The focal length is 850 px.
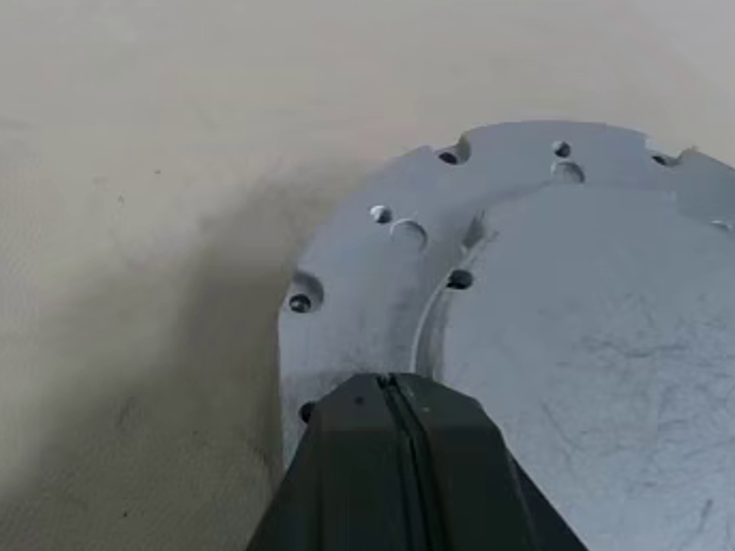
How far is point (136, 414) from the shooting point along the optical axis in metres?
0.126

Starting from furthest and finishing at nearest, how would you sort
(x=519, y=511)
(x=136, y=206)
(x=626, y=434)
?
1. (x=136, y=206)
2. (x=626, y=434)
3. (x=519, y=511)

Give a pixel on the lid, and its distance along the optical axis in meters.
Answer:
[635,395], 0.110 meters

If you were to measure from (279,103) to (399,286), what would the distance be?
0.075m

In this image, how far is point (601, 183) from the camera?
138 mm

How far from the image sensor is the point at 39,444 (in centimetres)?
11.7

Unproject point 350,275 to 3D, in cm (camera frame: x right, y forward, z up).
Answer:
(-0.2, 11.8, 0.0)

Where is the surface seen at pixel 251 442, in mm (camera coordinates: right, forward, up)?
(-19, 134, -27)

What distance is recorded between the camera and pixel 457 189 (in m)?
0.132

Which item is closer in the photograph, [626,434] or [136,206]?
[626,434]

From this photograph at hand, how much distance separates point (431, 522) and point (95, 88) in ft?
0.394

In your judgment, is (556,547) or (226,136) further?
(226,136)

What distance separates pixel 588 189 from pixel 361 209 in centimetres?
3.5

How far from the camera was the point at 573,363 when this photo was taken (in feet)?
0.364

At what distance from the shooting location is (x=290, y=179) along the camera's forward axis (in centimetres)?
16.9

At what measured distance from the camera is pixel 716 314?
0.122 metres

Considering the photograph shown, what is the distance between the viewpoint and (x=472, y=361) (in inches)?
4.26

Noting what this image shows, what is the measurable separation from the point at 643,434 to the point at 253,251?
77 millimetres
